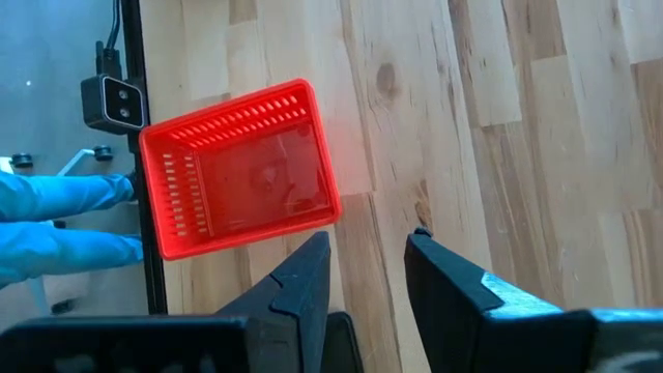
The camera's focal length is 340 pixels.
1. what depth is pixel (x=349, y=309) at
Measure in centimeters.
30.8
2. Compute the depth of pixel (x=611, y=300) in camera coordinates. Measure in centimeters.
27.6
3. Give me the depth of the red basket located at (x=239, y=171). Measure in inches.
12.9
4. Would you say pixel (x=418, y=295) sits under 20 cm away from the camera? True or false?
True.
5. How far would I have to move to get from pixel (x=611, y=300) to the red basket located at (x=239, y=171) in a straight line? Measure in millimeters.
344
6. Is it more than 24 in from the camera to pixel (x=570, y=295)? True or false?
False.
